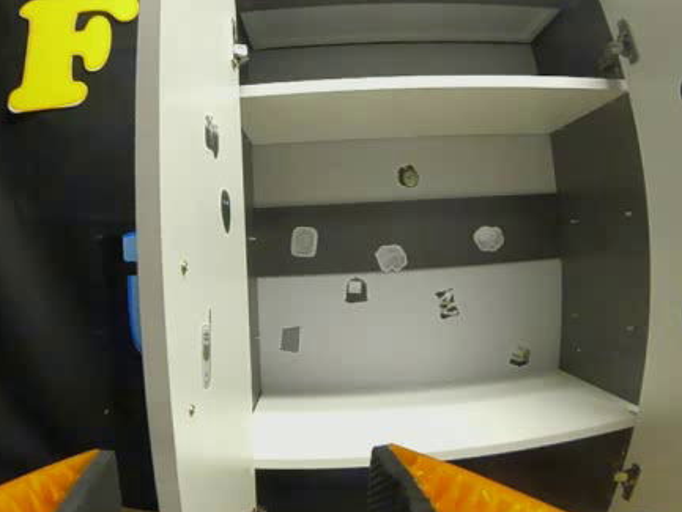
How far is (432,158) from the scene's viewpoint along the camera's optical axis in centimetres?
70.7

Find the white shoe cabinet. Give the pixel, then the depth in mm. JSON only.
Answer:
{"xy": [415, 118], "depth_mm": 614}

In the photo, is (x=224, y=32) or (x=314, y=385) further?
(x=314, y=385)

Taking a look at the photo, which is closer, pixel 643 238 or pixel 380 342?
pixel 643 238

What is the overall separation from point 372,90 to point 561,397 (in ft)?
1.686

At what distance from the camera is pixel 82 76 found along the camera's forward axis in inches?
28.03

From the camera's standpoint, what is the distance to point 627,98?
0.482m

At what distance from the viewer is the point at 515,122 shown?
0.634 m

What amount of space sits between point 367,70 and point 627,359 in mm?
567

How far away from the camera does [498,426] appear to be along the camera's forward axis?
1.886ft

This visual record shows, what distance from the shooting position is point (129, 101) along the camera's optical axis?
721 millimetres

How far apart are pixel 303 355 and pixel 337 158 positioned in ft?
1.058

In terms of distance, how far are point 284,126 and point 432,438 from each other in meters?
0.465

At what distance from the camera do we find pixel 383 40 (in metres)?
0.670

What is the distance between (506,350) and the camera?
2.303 ft

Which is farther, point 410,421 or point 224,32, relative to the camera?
point 410,421

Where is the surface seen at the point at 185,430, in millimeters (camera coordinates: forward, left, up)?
(250, 80, -110)

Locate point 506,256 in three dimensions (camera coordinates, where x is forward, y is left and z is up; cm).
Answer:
(69.9, -23.9, -0.3)
